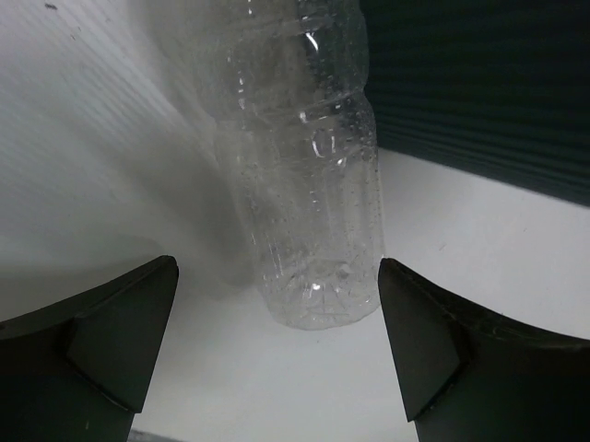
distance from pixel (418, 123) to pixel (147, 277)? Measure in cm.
about 11.2 cm
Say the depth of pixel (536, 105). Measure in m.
about 0.092 m
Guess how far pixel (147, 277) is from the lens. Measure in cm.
about 12.1 cm
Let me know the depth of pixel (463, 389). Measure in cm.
about 7.7 cm
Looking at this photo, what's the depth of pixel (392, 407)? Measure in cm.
about 31.6 cm
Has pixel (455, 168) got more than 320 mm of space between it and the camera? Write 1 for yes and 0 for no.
0
